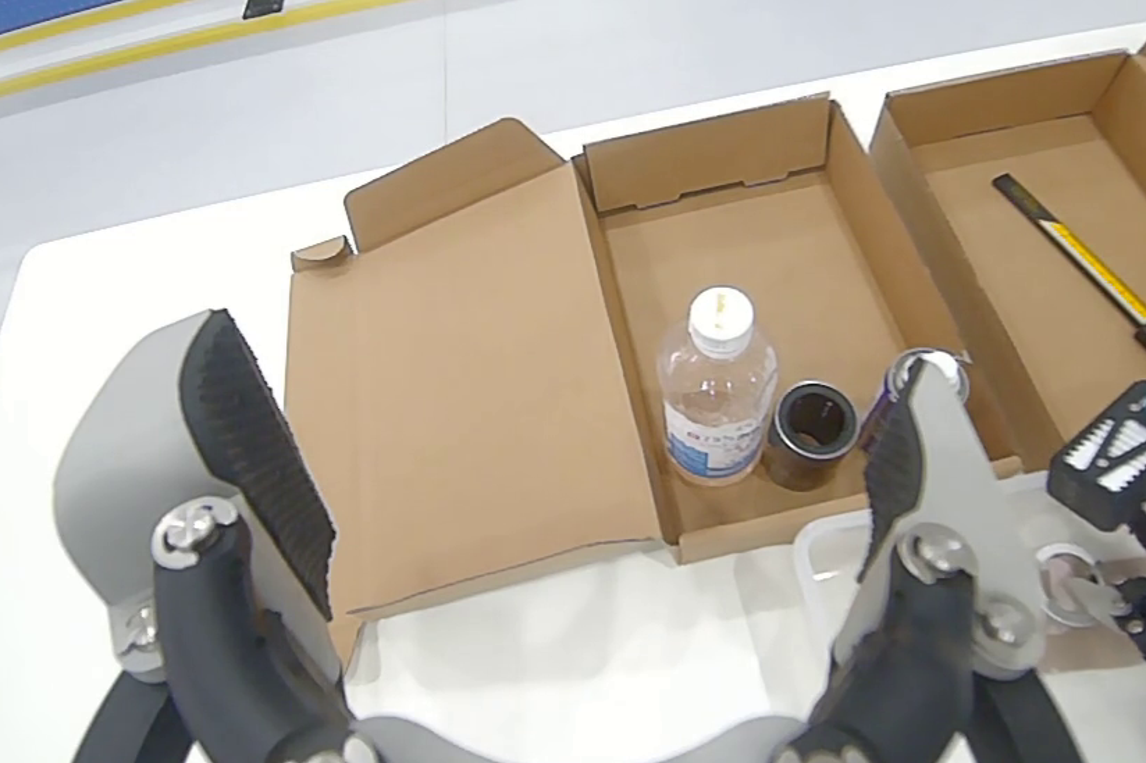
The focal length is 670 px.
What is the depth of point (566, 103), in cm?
182.9
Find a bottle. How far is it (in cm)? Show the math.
Position in the image: (719, 366)
Endpoints: (663, 393), (777, 378)
Apparent span = √((777 - 663)² + (393 - 378)²) = 115 px
Physical span ≈ 6.2 cm
Distance = focal length × physical span / apparent span = 670 × 6.2 / 115 = 36.1 cm
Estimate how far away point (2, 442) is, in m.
0.547
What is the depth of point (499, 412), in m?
0.456
